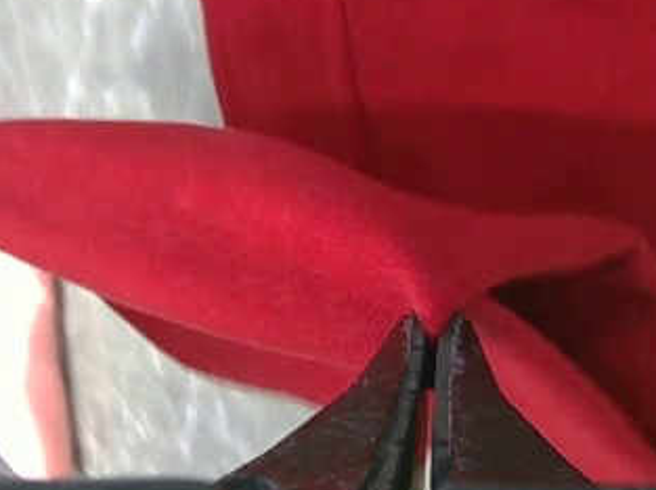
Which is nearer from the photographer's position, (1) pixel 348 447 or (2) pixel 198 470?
(1) pixel 348 447

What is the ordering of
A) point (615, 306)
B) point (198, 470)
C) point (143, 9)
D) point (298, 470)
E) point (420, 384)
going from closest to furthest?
1. point (298, 470)
2. point (420, 384)
3. point (615, 306)
4. point (143, 9)
5. point (198, 470)

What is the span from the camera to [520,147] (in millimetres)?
280

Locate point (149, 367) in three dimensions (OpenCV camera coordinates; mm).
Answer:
(-107, 75, 532)

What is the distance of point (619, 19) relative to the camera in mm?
244

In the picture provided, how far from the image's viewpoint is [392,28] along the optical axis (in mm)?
312

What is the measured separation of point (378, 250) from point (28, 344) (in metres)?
0.492

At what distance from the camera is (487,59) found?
28.3cm

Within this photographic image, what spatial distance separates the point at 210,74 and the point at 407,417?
33.4cm

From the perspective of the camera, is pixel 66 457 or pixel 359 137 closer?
pixel 359 137

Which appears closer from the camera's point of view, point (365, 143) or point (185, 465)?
point (365, 143)

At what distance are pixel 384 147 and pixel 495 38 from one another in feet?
0.222

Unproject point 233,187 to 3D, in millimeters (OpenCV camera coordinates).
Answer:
(-20, -13, 187)

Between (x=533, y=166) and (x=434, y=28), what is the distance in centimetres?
6.4

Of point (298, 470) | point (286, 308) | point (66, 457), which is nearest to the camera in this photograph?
point (298, 470)

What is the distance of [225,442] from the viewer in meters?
0.493

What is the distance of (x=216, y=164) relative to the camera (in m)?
0.195

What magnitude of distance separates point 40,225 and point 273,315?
9.6 cm

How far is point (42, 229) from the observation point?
24.5 cm

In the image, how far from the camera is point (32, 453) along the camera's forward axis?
24.61 inches

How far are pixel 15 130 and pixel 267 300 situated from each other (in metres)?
0.120

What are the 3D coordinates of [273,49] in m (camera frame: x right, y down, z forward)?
(-0.023, -0.084, 0.360)

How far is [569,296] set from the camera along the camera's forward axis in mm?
238
